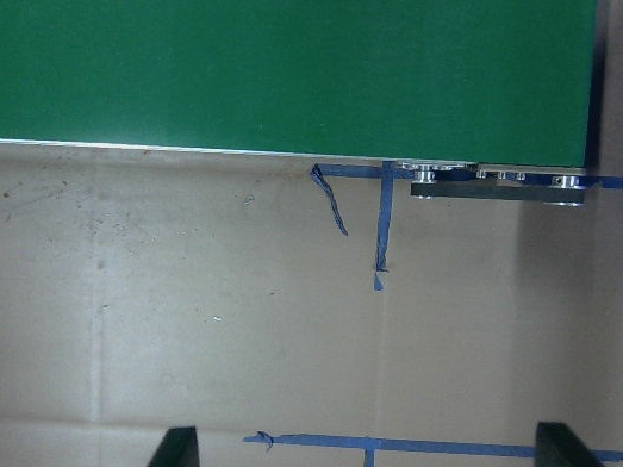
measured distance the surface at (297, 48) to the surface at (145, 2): 11.4 centimeters
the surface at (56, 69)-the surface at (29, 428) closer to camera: the surface at (56, 69)
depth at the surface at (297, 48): 40.0 centimeters
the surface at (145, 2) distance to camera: 40.2 centimeters
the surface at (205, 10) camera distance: 40.1 centimeters
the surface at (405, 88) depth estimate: 39.8 centimeters
